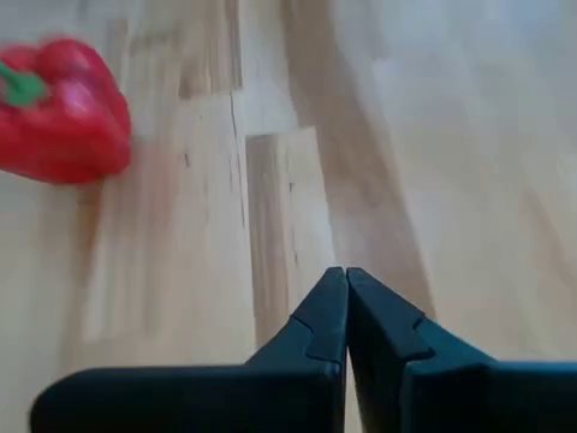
Which is farther away in this picture, point (182,31) or point (113,172)? Tell me briefly.

Looking at point (182,31) and point (113,172), the one further back is point (182,31).

Estimate depth: point (302,21). A rough figure will do. Tell me briefly.

Looking through the camera, point (302,21) is about 29cm away.

From the camera, how far is point (198,318)? A rough figure will do. Tell me briefly.

The camera is separated from point (198,318) by 20cm.

What depth does the camera see point (470,354) at? A rough figure will do. Tell me briefly.

Point (470,354) appears at a camera distance of 6cm.

How far from the camera would you say point (368,101) is? A rough figure will do. Tell me briefly.

Point (368,101) appears at a camera distance of 25cm.

What distance is point (404,312) from the camera at? A rough figure will do. Tell me briefly.

Looking through the camera, point (404,312) is about 7cm away.

